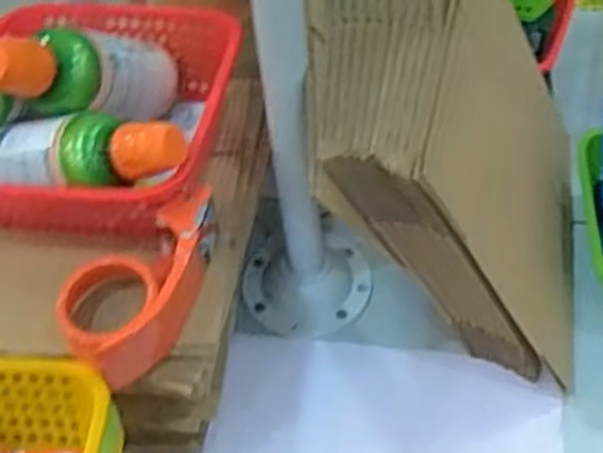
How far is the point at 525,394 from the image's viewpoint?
0.757 meters

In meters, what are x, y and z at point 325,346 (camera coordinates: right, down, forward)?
(0.025, 0.114, 0.806)

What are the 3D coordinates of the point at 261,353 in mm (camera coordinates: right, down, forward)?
(-35, 118, 800)

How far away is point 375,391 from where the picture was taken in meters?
0.776

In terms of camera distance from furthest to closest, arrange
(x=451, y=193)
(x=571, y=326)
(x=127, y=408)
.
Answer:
1. (x=571, y=326)
2. (x=127, y=408)
3. (x=451, y=193)

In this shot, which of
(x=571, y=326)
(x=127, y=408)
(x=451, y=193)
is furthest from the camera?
(x=571, y=326)

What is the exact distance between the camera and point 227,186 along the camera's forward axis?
72.0cm

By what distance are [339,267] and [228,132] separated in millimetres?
185

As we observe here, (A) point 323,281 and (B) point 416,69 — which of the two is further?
(A) point 323,281

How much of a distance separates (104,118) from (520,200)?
0.364 meters

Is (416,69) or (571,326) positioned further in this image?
(571,326)

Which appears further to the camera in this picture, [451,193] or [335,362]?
[335,362]

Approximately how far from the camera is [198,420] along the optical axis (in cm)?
69.8

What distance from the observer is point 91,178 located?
0.635m

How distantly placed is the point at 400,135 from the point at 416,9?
147mm

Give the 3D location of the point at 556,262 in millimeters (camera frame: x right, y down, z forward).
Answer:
(252, 35, 803)

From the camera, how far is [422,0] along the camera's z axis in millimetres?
688

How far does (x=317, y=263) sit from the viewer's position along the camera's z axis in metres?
0.802

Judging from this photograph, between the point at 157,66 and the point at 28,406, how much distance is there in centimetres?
28.7

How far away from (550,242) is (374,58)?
0.948 ft

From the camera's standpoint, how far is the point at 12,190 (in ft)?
2.133

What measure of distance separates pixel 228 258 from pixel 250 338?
0.141 m

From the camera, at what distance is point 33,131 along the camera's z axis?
664 millimetres
